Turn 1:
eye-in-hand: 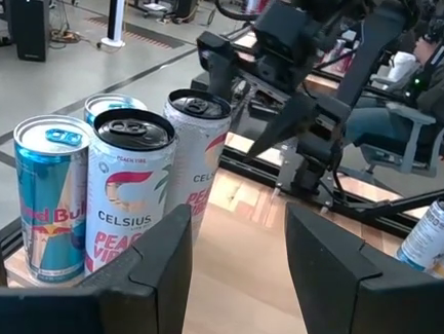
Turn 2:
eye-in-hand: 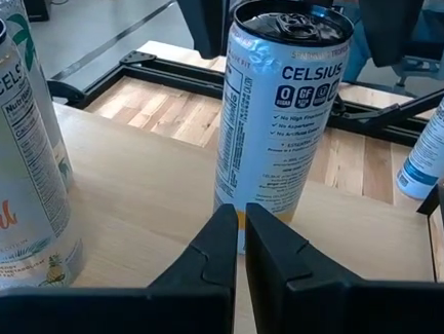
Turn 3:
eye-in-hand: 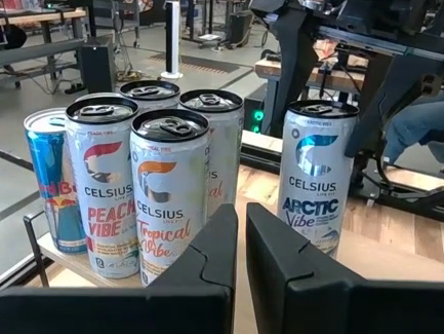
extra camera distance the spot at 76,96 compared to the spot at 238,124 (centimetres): 335.2
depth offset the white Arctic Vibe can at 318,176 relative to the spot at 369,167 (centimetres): -48.2
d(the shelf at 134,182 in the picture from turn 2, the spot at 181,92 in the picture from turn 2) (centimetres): 42.1
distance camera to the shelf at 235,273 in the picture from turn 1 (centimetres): 33.2
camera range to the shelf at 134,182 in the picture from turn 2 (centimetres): 28.1
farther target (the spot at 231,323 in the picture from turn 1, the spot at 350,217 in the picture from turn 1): spot at 350,217 in the picture from turn 1
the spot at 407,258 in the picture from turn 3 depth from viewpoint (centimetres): 35.6
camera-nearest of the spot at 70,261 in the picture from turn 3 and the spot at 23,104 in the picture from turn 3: spot at 70,261 in the picture from turn 3
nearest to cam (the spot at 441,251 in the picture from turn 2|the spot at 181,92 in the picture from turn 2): spot at 441,251 in the picture from turn 2
